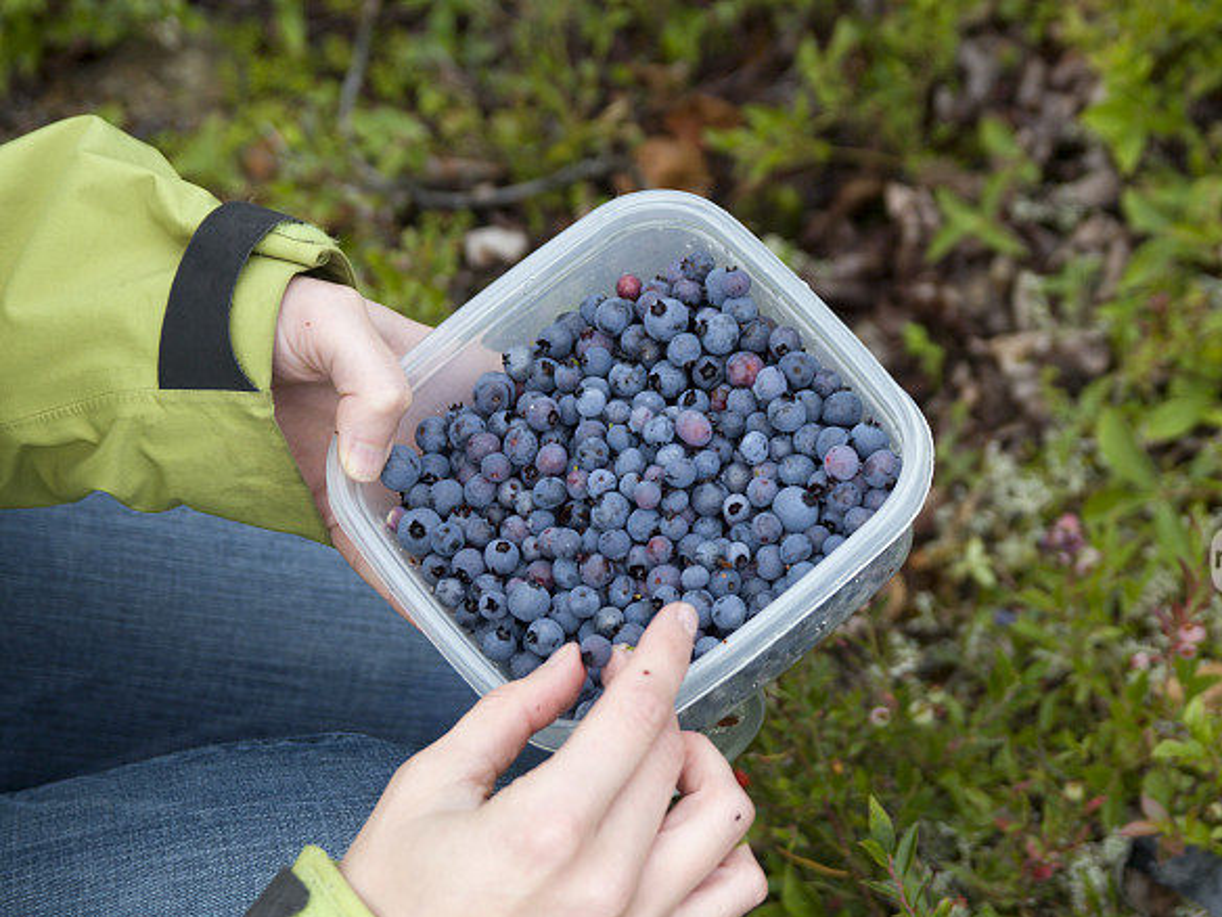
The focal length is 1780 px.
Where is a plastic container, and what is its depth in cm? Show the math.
Pixel: (557, 292)
Opposite edges: (432, 333), (904, 555)
Size in pixels = √((904 − 432)² + (555 − 333)²) = 522 px
Actual size ≈ 16.8 cm
Distance from the camera = focal length × actual size / size in pixels = 1780 × 16.8 / 522 = 57.3 cm
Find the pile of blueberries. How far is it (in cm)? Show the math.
Pixel: (639, 474)
Opposite edges: (409, 553), (852, 394)
Size in pixels = √((852 − 409)² + (553 − 394)²) = 471 px
Actual size ≈ 14.5 cm
Distance from the camera = focal length × actual size / size in pixels = 1780 × 14.5 / 471 = 54.8 cm
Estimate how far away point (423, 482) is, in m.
0.557
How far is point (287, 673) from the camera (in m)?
0.625
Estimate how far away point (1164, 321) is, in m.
0.817
